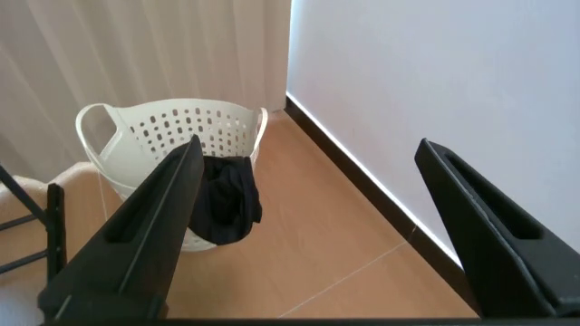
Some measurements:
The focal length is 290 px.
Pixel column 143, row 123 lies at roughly 34.7 inches from the camera.
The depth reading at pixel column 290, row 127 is 47.2 inches.
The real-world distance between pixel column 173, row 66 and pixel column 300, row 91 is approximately 17.8 inches.
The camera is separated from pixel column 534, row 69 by 18.4 inches.
